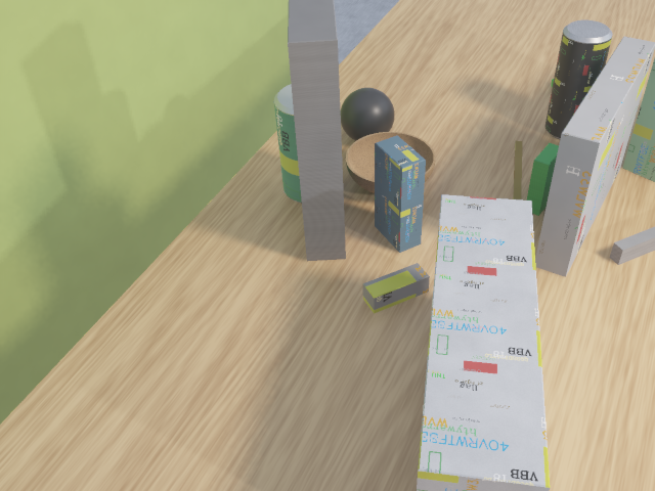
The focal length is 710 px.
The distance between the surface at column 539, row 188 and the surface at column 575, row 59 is 6.5 in.
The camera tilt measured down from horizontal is 42°.
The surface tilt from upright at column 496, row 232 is 90°.
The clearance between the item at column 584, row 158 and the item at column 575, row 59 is 1.7 in.
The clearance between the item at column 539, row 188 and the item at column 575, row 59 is 4.3 in.
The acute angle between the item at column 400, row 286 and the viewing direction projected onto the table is 66°.
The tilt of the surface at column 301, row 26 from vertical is 90°.
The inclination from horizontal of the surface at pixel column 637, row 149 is 90°.
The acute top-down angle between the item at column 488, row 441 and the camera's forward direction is 12°.
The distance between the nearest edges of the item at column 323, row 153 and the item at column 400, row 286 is 2.3 in.
